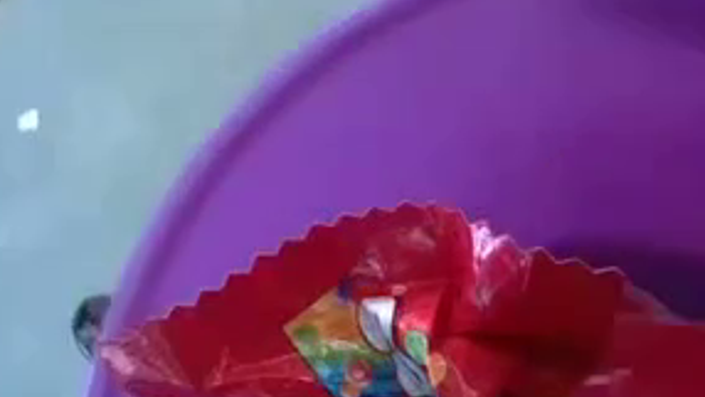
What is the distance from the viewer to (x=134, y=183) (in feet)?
4.484

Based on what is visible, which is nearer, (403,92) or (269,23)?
(403,92)

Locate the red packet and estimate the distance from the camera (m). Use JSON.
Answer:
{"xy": [415, 334], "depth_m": 0.102}

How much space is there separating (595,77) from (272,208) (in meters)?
0.049

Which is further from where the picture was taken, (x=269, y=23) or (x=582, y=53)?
(x=269, y=23)

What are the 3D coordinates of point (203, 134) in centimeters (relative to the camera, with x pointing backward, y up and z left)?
(-134.0, 10.1, 24.2)

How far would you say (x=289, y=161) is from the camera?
0.115m

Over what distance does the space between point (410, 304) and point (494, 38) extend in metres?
0.037

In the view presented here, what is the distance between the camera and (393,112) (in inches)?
4.48

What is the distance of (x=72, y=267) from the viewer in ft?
4.508

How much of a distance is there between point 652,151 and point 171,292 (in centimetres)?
7.4

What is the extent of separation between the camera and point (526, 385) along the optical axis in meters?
0.102

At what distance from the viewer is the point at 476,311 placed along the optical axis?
0.336 feet

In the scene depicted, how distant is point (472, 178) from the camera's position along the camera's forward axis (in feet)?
0.396

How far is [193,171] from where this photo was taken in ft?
0.371

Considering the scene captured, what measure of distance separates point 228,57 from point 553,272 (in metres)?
1.299

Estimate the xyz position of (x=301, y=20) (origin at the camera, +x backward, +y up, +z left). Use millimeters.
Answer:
(-1325, 279, 79)
